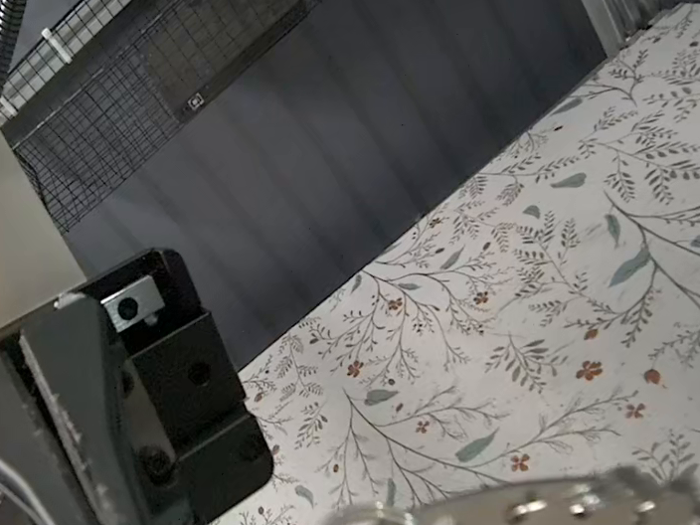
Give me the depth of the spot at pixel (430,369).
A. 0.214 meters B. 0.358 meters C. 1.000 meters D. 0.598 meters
D. 0.598 meters
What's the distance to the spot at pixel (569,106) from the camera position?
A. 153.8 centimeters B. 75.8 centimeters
B. 75.8 centimeters
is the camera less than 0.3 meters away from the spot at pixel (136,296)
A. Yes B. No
A. Yes
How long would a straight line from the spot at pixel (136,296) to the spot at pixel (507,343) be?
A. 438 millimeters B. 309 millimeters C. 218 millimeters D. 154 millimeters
A. 438 millimeters
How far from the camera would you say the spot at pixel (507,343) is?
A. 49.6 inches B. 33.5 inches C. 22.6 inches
C. 22.6 inches
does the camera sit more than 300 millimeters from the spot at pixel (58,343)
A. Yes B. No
B. No
